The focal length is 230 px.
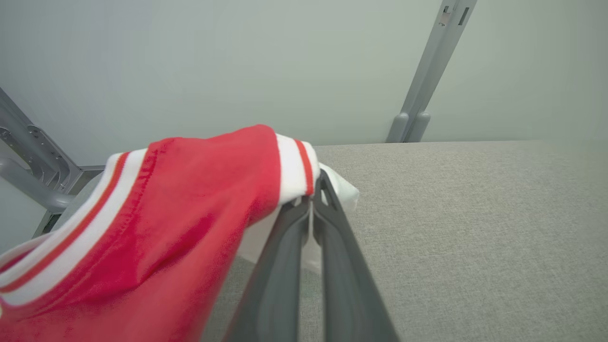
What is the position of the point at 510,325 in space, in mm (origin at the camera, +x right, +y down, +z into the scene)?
(180, 141, 188)

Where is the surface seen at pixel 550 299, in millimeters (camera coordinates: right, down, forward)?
(234, 129, 203)

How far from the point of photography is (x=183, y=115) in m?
0.600

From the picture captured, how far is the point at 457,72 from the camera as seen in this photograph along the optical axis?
0.553m

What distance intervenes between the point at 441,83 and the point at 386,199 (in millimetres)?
450

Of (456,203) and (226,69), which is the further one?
(226,69)

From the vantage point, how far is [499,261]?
22.6 cm

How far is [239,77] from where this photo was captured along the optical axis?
535 millimetres

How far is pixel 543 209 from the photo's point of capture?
0.901 feet

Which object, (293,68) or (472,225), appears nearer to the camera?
(472,225)

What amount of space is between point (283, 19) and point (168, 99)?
13.26 inches

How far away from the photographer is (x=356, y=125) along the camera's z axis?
0.652 m

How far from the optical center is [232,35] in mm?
469

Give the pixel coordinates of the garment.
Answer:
(166, 218)

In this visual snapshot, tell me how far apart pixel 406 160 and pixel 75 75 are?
2.333 ft

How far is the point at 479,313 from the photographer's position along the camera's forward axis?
19.4cm

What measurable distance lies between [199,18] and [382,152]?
425 millimetres

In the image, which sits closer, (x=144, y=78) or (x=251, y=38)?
(x=251, y=38)
